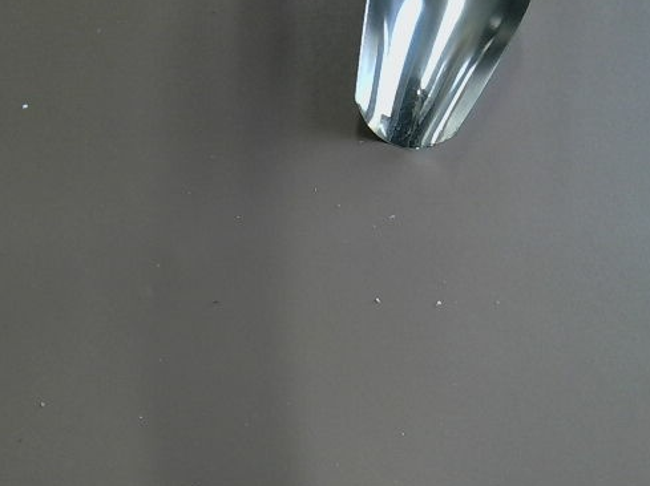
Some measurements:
What's the 3D distance point x=618, y=129 to point x=476, y=5?
Options: 10 inches | 2 inches | 5 inches
5 inches
Give the depth of point x=435, y=460 relative to the camera.
Options: 54 inches | 102 inches | 29 inches | 15 inches
15 inches
the camera and point x=149, y=344 less than 10 inches apart?
Options: Yes | No
No
Could you estimate how far point x=476, y=5 is from the camera?
Options: 7 inches | 31 inches | 15 inches
15 inches
depth from camera for point x=499, y=425
Options: 15 inches | 130 inches | 31 inches | 64 inches
15 inches
